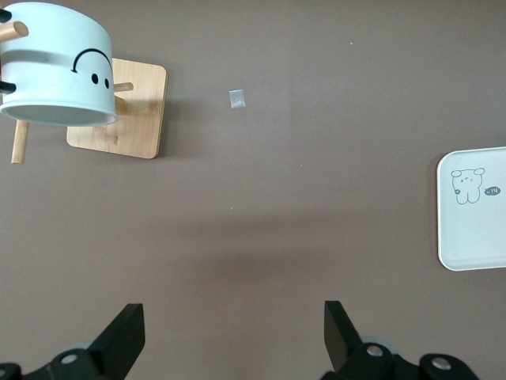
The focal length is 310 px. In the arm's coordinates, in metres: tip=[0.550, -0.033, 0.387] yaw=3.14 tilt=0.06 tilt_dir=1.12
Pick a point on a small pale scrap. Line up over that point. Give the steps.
Small pale scrap: at (238, 102)
Spot straight below the gripper: (255, 197)
Error right in the image ≈ -0.026 m
Error up in the image ≈ 0.166 m
Image right, in the arm's axes = (cos(yaw), sin(yaw)) = (cos(3.14), sin(3.14)) = (-1.000, 0.002)
Image up, in the arm's axes = (-sin(yaw), cos(yaw)) = (-0.002, -1.000)
Move = error right × image right + error up × image up = -0.026 × (-1.000, 0.002) + 0.166 × (-0.002, -1.000) = (0.026, -0.166) m
New position = tip + move = (0.550, -0.033) + (0.026, -0.166) = (0.576, -0.199) m
Distance to move = √(0.026² + (-0.166)²) = 0.168 m
Lined up before moving (within 0.02 m)? 0.168 ≥ 0.02, so no
